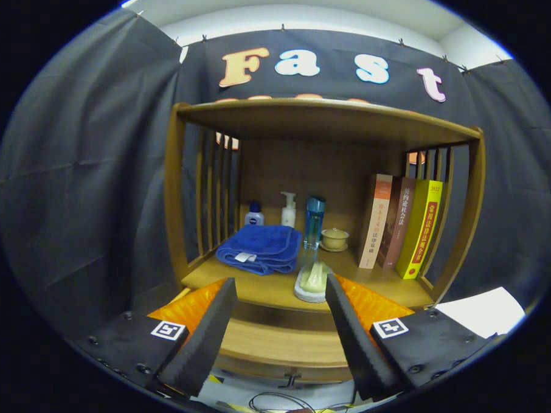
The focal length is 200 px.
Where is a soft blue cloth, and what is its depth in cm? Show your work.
Location: (266, 241)
Edge pixels: (217, 250), (298, 250)
Apparent size = 298 − 217 = 81 px
True size ≈ 21.8 cm
Distance from the camera = focal length × true size / apparent size = 200 × 21.8 / 81 = 53.8 cm
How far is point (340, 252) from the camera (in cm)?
63.7
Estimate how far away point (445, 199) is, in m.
0.363
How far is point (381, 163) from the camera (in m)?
0.643
